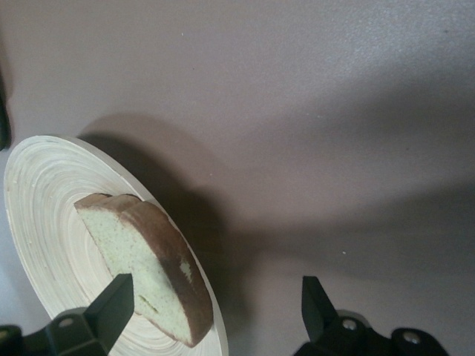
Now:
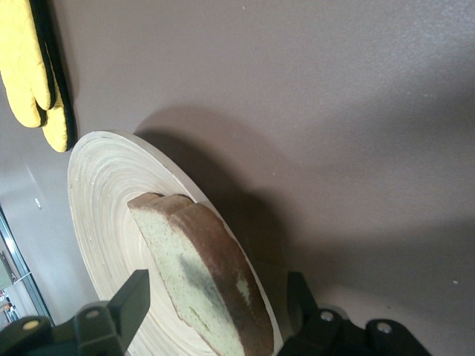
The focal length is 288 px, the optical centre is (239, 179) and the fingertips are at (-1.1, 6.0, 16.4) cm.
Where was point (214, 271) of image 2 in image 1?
[161, 257]
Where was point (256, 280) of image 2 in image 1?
[196, 262]
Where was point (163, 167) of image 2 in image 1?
[112, 170]
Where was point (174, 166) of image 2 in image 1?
[121, 168]
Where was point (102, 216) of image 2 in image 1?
[43, 218]
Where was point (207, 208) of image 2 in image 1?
[153, 205]
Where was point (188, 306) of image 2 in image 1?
[138, 295]
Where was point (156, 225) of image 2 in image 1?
[106, 223]
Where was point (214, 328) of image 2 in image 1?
[162, 309]
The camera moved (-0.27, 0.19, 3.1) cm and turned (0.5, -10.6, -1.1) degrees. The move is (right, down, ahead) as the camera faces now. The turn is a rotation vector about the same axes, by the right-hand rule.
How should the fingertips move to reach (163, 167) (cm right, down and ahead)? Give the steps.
Same point in image 1: (112, 170)
Lens distortion: small
Without the rotation = (112, 170) rotated by (-0.5, 10.6, 1.1) degrees = (172, 171)
Shift in x = 172 - 163 = 9 px, too small to triangulate
Estimated depth ≈ 17.3 cm
Right of the camera = (x - centre x) × depth / focal length = (163 - 239) × 17.3 / 288 = -4.6 cm
Down from the camera = (y - centre y) × depth / focal length = (167 - 179) × 17.3 / 288 = -0.7 cm
Offset = (right, down, depth) - fingertips = (-4.6, -0.7, 17.3) - (-1.1, 6.0, 16.4) = (-3.5, -6.7, 0.9) cm
Between the fingers? no
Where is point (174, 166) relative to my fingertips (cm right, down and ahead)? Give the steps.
Same point in image 1: (121, 168)
Lens distortion: small
Without the rotation = (121, 168) rotated by (-0.5, 10.6, 1.1) degrees = (180, 169)
Shift in x = 180 - 174 = 6 px, too small to triangulate
Estimated depth ≈ 17.4 cm
Right of the camera = (x - centre x) × depth / focal length = (174 - 239) × 17.4 / 288 = -3.9 cm
Down from the camera = (y - centre y) × depth / focal length = (166 - 179) × 17.4 / 288 = -0.8 cm
Offset = (right, down, depth) - fingertips = (-3.9, -0.8, 17.4) - (-1.1, 6.0, 16.4) = (-2.8, -6.8, 1.0) cm
Between the fingers? no
